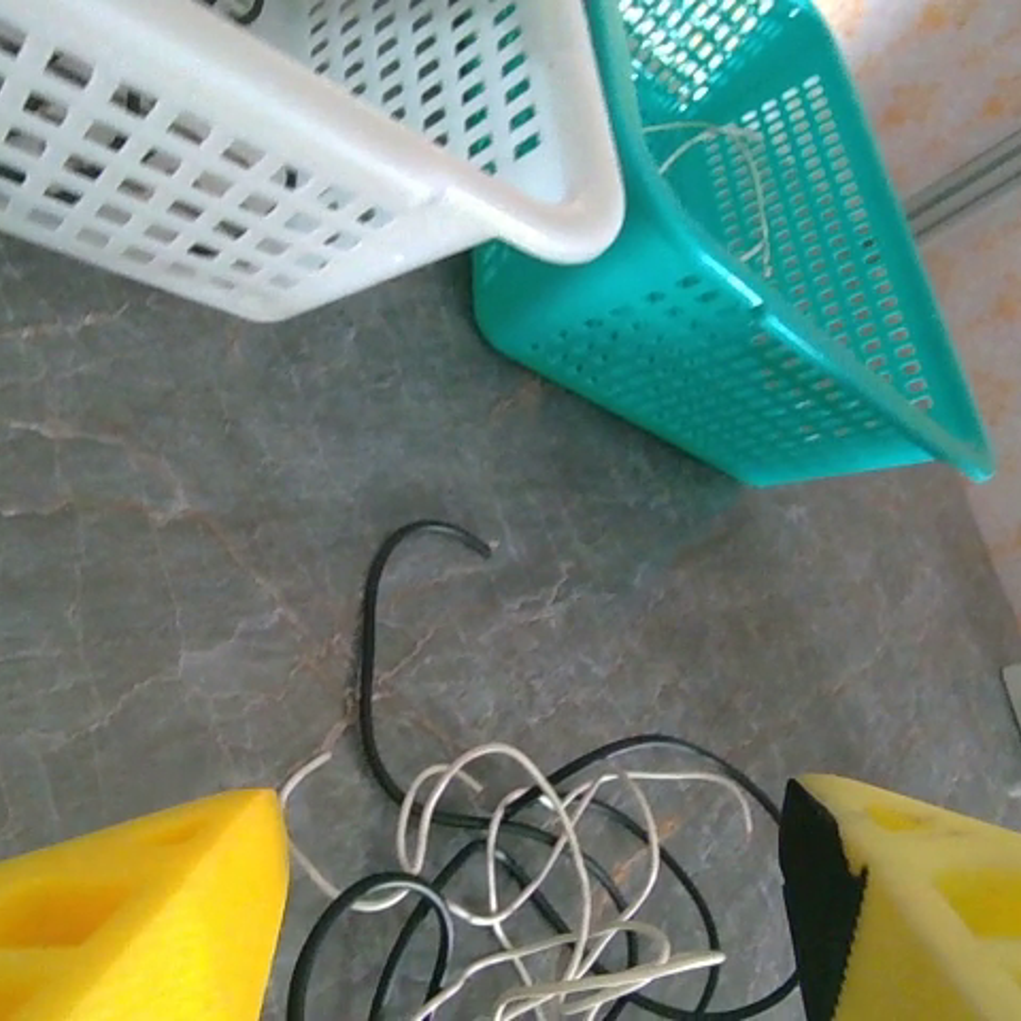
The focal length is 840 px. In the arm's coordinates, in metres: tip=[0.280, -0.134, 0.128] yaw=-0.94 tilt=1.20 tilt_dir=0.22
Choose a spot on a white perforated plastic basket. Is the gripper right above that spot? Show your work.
White perforated plastic basket: at (115, 149)
Going straight down, the gripper lands at: (122, 918)
Offset right in the picture ≈ -0.059 m
Offset up in the picture ≈ 0.125 m
Picture right, in the arm's axes = (cos(yaw), sin(yaw)) = (cos(-0.94), sin(-0.94)) = (0.590, -0.808)
Picture up, in the arm's axes = (-sin(yaw), cos(yaw)) = (0.808, 0.590)
Move = offset right × picture right + offset up × picture up = -0.059 × (0.590, -0.808) + 0.125 × (0.808, 0.590) = (0.066, 0.121) m
Goal = tip + move = (0.280, -0.134) + (0.066, 0.121) = (0.346, -0.013) m
Distance to move = √(0.066² + 0.121²) = 0.138 m
Lined up (within 0.02 m)? 0.138 ≥ 0.02, so no
